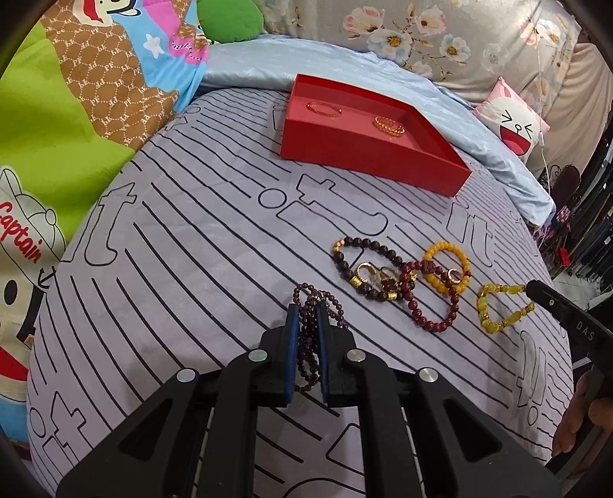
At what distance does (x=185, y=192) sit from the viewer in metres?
0.188

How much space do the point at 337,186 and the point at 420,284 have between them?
12.4cm

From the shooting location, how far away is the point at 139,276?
0.447 ft

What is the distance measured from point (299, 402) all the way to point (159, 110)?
389 millimetres

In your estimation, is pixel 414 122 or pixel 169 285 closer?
pixel 169 285

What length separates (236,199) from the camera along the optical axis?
0.643ft

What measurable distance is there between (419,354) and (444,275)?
0.253 feet

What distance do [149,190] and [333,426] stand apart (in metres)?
0.239

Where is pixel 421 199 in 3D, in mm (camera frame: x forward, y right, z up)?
(254, 137, 59)

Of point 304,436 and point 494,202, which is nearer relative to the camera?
point 304,436

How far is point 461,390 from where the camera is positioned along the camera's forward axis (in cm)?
13.1

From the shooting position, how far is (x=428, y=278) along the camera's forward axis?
18.6 centimetres

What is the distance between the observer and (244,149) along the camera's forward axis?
24.2cm

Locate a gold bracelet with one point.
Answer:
(389, 126)

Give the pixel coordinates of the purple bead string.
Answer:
(312,307)

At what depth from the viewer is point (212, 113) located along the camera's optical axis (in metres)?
0.287

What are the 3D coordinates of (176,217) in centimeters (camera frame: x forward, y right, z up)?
(17.1, -10.6, 2.6)

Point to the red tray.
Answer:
[368,161]

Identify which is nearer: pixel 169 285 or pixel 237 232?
pixel 169 285

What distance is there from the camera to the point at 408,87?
63.2 centimetres
